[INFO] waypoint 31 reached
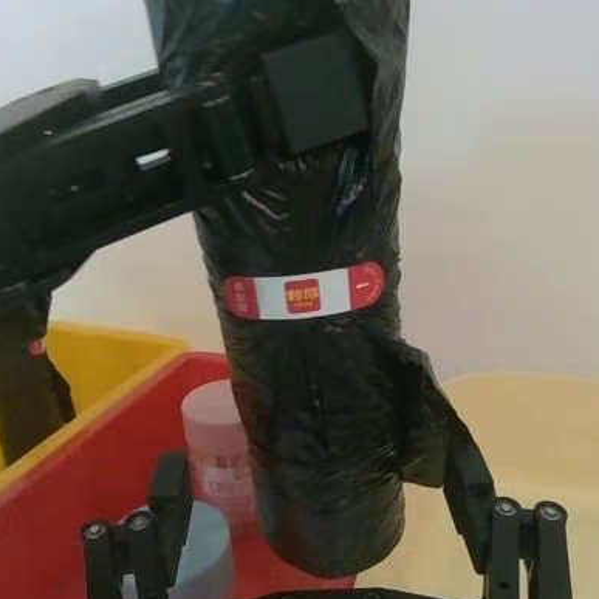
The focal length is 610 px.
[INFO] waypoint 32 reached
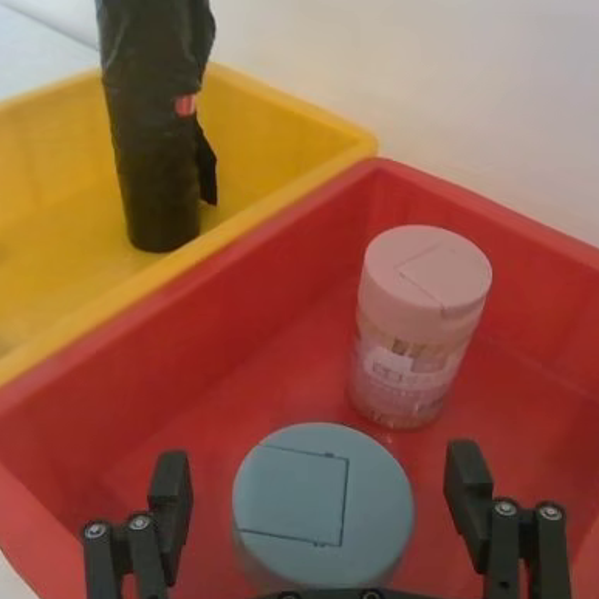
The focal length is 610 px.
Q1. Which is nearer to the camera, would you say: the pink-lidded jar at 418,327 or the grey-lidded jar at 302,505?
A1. grey-lidded jar

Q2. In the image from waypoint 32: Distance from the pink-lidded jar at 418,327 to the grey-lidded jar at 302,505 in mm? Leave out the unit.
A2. 93

